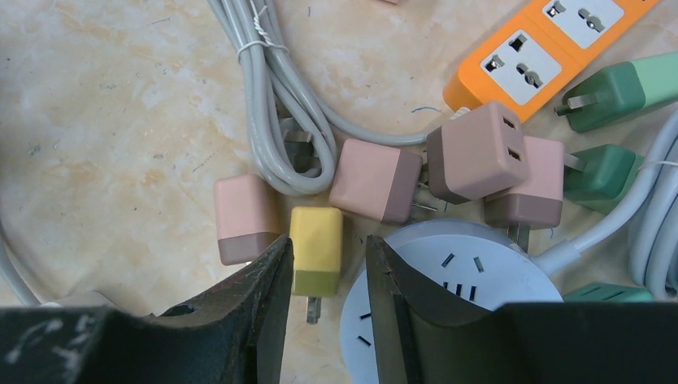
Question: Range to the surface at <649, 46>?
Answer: About 0.224 m.

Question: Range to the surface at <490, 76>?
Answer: About 0.194 m.

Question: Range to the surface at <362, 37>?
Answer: About 0.233 m.

